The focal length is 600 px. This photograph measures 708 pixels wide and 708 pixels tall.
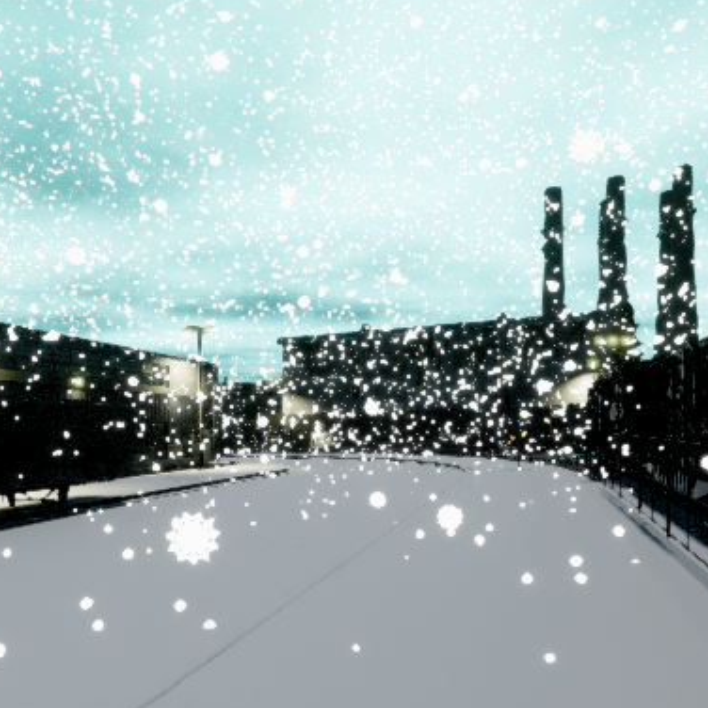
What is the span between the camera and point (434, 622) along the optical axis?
7.43 meters

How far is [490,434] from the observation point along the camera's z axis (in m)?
61.1

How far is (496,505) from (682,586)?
28.5 ft

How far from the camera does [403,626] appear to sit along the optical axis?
7.26 metres

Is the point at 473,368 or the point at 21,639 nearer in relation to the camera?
the point at 21,639

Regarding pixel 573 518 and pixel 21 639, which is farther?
pixel 573 518

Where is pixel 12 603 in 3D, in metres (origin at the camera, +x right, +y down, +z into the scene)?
(-5.55, 4.05, 8.68)

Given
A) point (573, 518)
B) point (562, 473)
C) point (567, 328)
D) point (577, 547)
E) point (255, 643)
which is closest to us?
point (255, 643)

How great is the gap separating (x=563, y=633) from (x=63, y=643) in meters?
6.30

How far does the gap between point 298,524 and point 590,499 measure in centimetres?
1004

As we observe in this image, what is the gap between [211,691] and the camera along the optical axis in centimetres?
516

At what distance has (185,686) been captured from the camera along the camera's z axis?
5266mm

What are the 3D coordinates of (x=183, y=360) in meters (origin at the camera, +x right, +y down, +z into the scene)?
(-12.44, 0.65, 42.81)

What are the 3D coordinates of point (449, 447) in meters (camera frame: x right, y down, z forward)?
(11.50, 12.11, 76.26)

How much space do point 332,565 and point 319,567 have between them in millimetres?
276

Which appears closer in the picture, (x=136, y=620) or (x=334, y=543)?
(x=136, y=620)

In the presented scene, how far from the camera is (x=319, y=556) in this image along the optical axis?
12566mm

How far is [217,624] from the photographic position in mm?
7895

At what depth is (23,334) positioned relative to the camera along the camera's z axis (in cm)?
2868

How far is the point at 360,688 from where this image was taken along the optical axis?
17.6 feet

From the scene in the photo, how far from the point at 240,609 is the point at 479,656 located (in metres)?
3.92

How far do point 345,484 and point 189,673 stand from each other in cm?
2407

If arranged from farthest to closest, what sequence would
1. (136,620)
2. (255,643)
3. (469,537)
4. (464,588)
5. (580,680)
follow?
(469,537), (464,588), (136,620), (255,643), (580,680)
